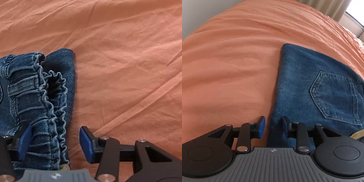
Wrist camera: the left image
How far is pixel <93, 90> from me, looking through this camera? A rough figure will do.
19 centimeters

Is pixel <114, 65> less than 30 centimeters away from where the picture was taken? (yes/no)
yes

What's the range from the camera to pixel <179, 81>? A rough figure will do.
15 centimeters

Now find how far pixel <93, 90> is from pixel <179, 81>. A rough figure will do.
9 centimeters

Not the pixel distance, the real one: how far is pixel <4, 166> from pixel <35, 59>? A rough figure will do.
12 centimeters

